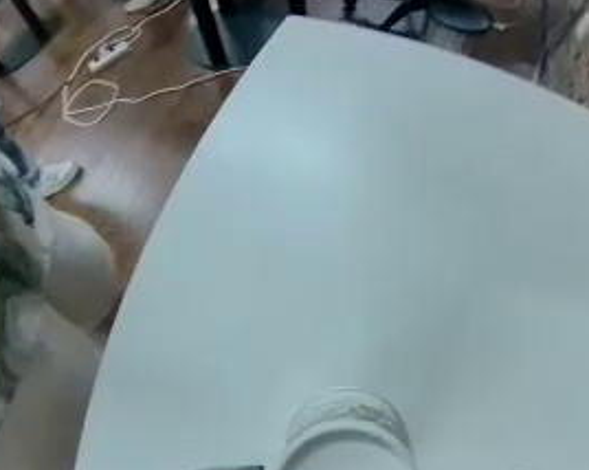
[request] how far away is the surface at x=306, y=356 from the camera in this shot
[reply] The surface at x=306, y=356 sits about 0.201 m away.
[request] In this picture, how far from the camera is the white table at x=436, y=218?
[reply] 0.224 m from the camera.
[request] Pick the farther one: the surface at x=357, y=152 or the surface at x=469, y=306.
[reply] Looks like the surface at x=357, y=152.
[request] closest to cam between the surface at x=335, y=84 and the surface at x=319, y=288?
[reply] Should be the surface at x=319, y=288.
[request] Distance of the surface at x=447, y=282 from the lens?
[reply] Close to 0.205 m.
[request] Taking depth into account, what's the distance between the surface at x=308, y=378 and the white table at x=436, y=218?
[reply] My estimate is 0.142 m.
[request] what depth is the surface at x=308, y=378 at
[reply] Maybe 0.196 m.
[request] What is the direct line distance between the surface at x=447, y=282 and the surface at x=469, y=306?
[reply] Around 0.023 m.
